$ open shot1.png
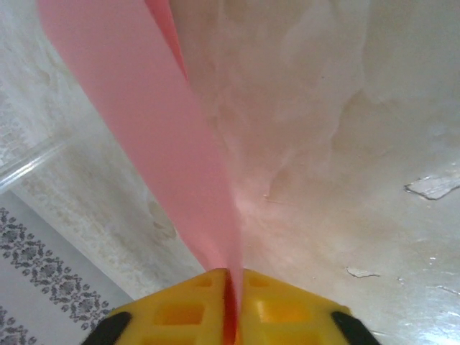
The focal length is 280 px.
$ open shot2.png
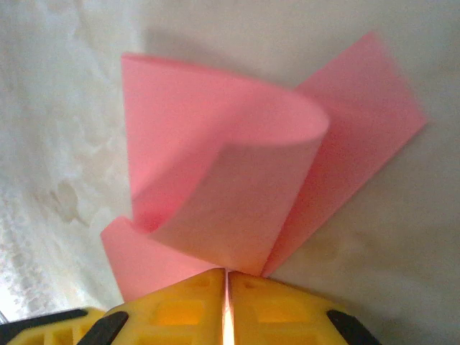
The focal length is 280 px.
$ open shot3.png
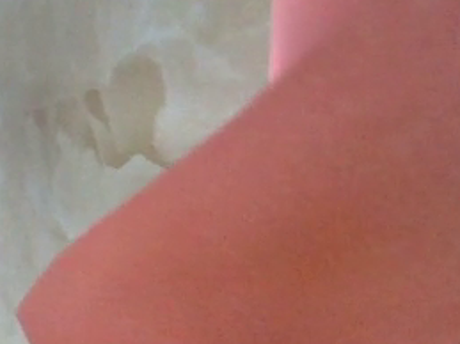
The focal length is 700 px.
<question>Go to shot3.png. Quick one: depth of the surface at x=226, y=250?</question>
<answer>95 millimetres</answer>
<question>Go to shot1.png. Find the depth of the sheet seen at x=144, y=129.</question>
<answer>128 millimetres</answer>
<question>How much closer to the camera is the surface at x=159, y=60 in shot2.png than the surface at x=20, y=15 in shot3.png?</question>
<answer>133 millimetres</answer>
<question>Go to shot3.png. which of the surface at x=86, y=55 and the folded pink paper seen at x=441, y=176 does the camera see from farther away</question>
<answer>The surface at x=86, y=55</answer>
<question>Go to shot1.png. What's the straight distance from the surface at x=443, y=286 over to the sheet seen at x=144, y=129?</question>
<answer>127 millimetres</answer>
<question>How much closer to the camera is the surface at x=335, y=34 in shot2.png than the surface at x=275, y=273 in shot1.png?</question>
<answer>95 millimetres</answer>
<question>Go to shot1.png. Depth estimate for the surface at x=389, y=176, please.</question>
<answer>75 millimetres</answer>
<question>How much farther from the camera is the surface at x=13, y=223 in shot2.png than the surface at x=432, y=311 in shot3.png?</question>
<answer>170 millimetres</answer>
